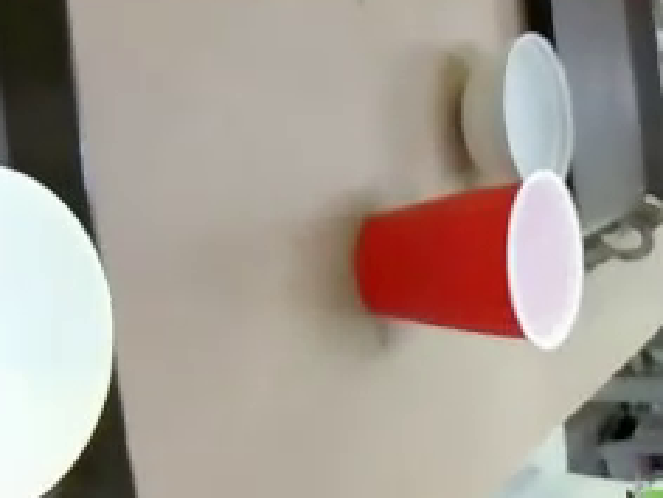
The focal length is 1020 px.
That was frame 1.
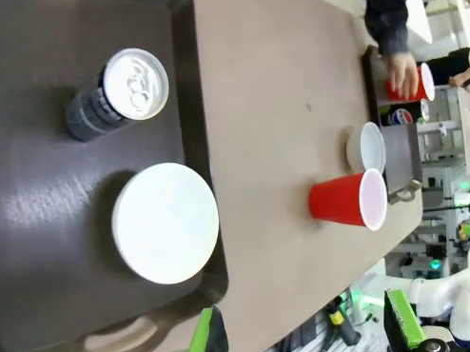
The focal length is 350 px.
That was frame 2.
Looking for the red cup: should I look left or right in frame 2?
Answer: right
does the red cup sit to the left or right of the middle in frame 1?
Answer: right
